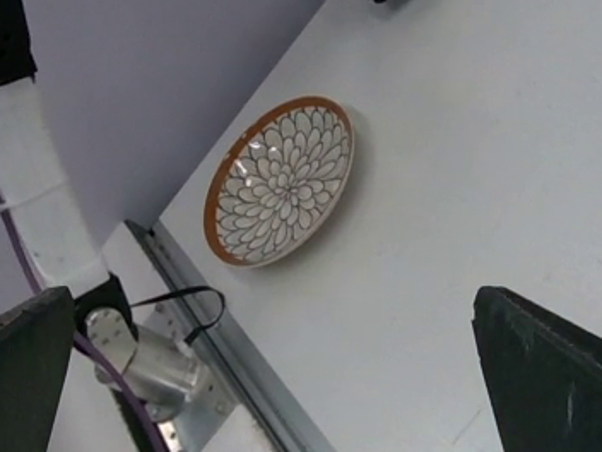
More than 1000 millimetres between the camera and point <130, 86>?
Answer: No
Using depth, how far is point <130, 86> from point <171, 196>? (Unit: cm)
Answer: Roughly 17.0 centimetres
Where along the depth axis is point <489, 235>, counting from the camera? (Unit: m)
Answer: Roughly 0.540 metres
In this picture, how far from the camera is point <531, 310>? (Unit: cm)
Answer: Roughly 12.3 centimetres
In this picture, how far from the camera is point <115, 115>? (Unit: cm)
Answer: Roughly 85.3 centimetres
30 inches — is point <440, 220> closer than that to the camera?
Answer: Yes
